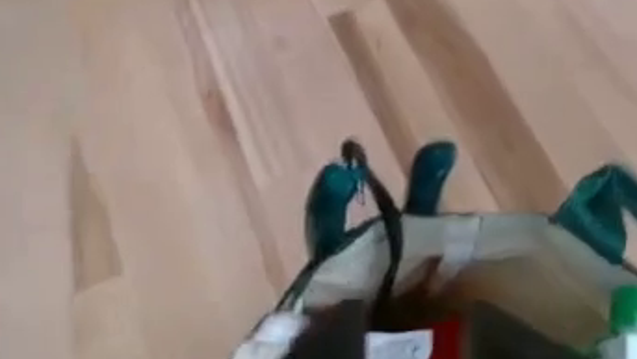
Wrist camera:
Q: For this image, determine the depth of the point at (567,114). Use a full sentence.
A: Along the camera's viewing axis, the point at (567,114) is 38 cm out.
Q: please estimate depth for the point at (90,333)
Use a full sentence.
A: The depth of the point at (90,333) is 36 cm.
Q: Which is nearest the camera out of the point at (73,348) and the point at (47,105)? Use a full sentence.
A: Comparing the point at (73,348) with the point at (47,105), the nearer to the camera is the point at (73,348).
